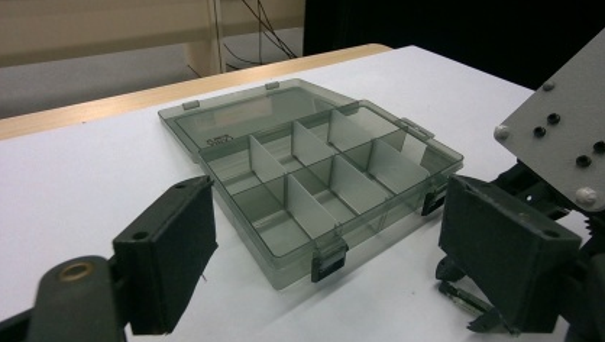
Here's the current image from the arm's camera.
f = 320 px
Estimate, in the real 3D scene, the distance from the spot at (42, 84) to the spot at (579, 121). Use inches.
95.6
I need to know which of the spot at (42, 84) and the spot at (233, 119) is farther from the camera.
spot at (42, 84)
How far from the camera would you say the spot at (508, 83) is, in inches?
20.4
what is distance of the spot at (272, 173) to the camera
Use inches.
10.6
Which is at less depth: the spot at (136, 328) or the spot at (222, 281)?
spot at (136, 328)
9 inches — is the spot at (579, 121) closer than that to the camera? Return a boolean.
True
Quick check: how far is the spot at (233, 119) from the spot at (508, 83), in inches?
17.9
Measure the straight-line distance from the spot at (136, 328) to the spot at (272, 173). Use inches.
7.9
